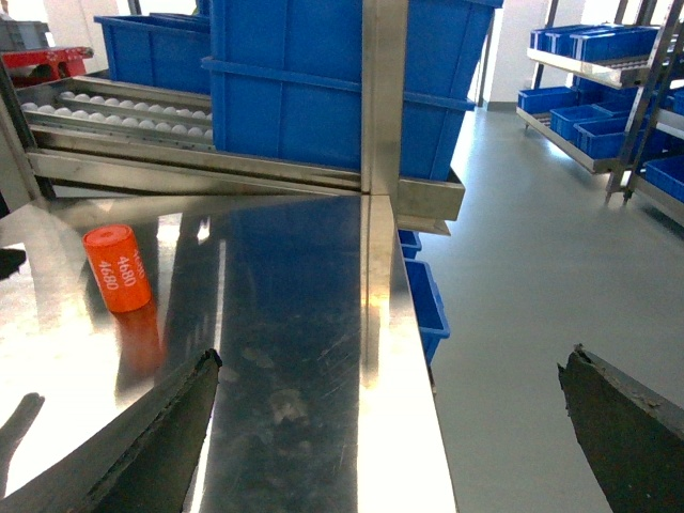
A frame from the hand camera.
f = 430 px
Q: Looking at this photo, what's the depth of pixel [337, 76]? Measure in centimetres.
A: 73.1 cm or so.
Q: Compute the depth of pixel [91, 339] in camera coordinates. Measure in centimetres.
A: 41.8 cm, roughly.
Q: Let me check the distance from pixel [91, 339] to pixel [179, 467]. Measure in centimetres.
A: Best guess: 39.9 cm.
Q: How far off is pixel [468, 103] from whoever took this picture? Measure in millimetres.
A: Roughly 733 mm.
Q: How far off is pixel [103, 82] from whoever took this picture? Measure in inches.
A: Approximately 44.4 in.
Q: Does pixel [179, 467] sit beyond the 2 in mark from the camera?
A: yes
